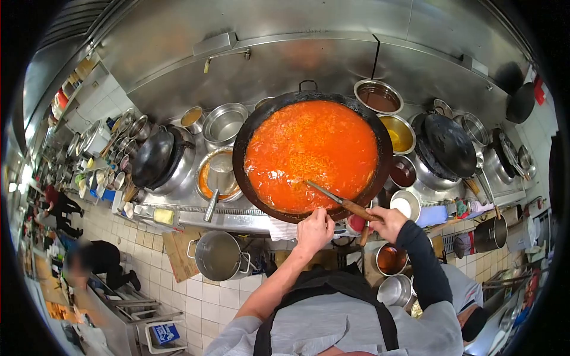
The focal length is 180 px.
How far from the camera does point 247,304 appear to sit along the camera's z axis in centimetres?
38.2

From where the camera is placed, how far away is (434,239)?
1310 mm

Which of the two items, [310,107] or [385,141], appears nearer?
[385,141]

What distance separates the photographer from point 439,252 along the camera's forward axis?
1199 millimetres

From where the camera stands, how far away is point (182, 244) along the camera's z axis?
158.9 cm

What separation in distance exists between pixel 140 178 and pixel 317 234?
1180 millimetres

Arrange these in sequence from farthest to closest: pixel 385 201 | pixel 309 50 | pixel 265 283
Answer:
pixel 309 50
pixel 385 201
pixel 265 283

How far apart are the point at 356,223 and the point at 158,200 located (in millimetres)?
1246

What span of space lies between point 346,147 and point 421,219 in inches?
22.21

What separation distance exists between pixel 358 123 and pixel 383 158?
223mm

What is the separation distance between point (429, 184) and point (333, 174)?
2.158 feet

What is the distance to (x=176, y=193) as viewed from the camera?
107.6 centimetres

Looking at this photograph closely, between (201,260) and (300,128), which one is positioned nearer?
(300,128)

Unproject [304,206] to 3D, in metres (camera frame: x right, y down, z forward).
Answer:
(0.075, 0.110, 0.692)

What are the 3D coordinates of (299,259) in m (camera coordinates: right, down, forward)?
(0.042, 0.227, 0.474)

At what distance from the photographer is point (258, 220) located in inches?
33.12

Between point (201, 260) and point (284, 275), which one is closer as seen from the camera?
point (284, 275)

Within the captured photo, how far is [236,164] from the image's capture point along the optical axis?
730 mm

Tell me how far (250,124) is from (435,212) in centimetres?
105.9

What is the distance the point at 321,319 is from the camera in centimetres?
23.7

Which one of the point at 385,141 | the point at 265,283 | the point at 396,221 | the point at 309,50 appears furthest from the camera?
the point at 309,50

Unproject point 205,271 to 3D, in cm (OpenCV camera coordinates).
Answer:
(-49.0, 58.0, 94.7)

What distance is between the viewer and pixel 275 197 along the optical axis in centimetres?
71.6
